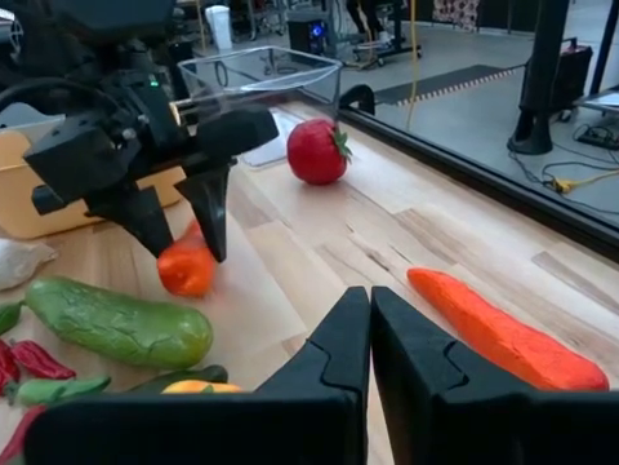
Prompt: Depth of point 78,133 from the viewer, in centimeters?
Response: About 23.3 centimeters from the camera.

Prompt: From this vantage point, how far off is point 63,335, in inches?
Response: Close to 10.7 inches.

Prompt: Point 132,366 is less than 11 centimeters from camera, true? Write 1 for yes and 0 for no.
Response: 0

